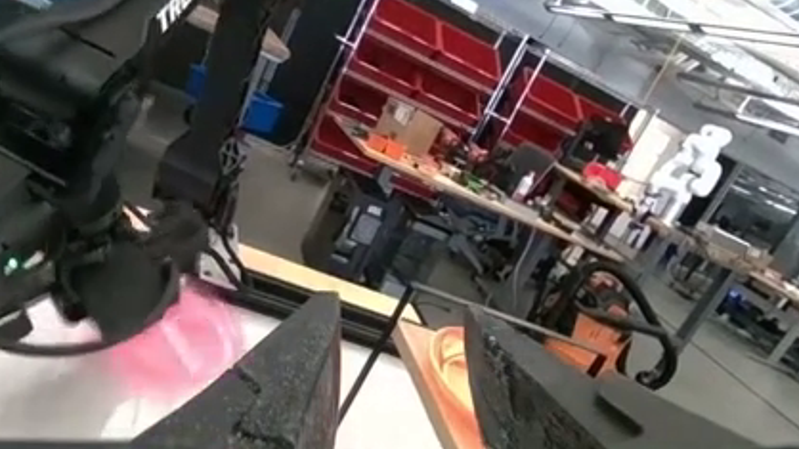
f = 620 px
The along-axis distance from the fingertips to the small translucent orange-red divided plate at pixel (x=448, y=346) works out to 11.5 in.
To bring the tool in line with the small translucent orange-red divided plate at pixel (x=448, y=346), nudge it right.
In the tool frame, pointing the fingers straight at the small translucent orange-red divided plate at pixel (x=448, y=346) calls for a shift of 2.9 in right and 7.8 in down.
